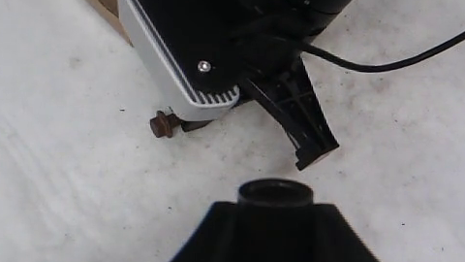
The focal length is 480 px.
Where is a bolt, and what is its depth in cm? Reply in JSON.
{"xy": [164, 123], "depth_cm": 32.2}
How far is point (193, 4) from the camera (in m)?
0.20
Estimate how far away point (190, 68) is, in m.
0.20
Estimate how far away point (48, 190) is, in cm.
30.5
